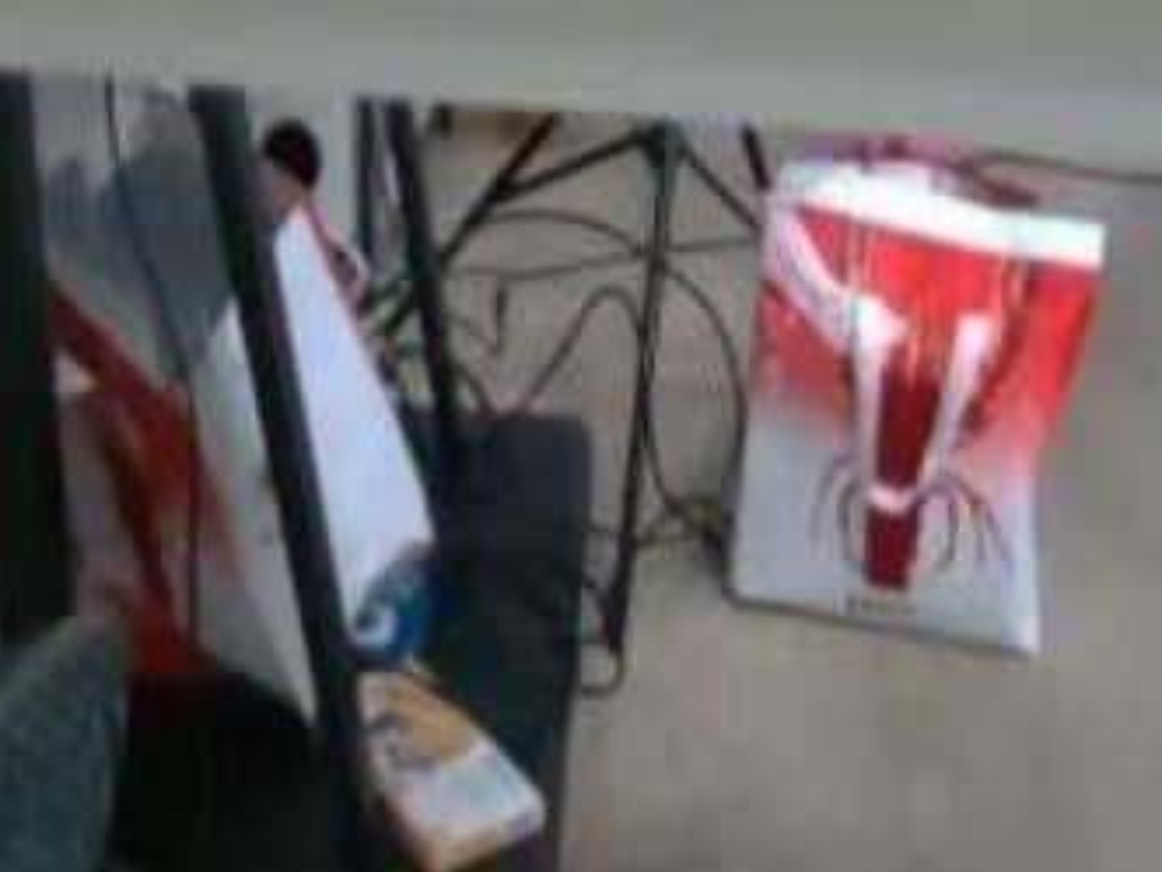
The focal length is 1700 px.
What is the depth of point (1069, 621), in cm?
164.8
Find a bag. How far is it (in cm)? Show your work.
Location: (929, 302)
Endpoints: (754, 369), (1058, 421)
Size in the image = √((1058 − 754)² + (421 − 369)²) = 308 px
Real size ≈ 27.6 cm
Depth = focal length × real size ÷ size in the image = 1700 × 27.6 ÷ 308 = 152.3 cm
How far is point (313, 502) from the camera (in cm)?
107.2
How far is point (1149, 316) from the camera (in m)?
2.281
